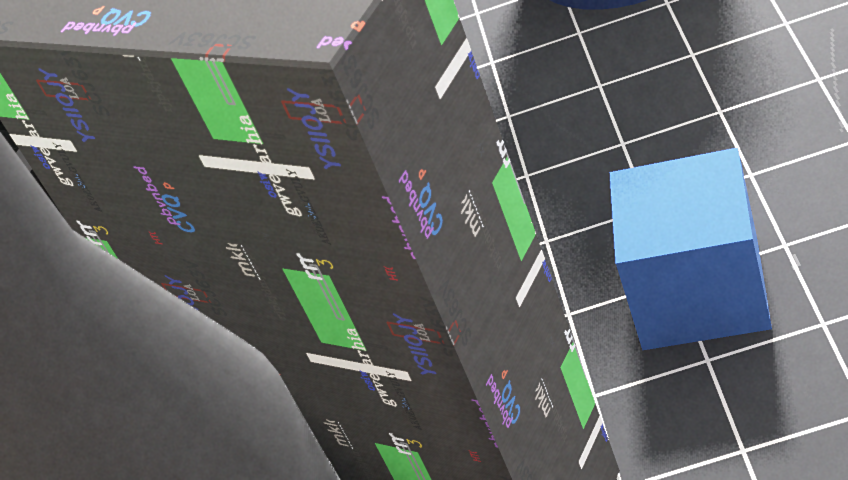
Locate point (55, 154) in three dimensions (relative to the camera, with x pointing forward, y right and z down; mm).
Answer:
(294, -73, -17)

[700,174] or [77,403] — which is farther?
[700,174]

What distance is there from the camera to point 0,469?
7.31 inches

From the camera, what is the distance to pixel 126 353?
0.192 metres

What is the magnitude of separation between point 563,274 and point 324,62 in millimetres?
191

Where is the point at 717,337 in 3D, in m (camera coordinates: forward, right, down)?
(0.383, 0.076, 0.025)

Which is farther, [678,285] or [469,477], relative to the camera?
[678,285]

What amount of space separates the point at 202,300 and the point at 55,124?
50 millimetres

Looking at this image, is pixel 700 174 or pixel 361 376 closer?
pixel 361 376

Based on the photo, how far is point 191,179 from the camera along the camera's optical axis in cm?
27.8

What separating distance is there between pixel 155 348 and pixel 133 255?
0.386 ft

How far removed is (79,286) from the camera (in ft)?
0.619

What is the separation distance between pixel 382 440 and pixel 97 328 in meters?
0.142

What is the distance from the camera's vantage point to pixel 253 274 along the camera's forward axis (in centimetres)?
29.4

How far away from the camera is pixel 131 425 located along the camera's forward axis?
0.626 feet

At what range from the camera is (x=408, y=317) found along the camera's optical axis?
28.1 centimetres

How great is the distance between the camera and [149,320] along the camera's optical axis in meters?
0.198
